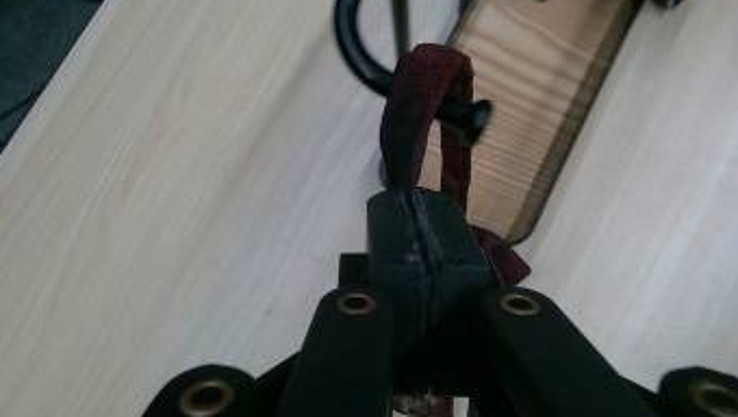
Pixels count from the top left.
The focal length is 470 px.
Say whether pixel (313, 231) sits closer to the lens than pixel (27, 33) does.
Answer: yes
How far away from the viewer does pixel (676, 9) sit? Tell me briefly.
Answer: Roughly 309 mm from the viewpoint.
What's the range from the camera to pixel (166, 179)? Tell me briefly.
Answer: That's 343 mm.
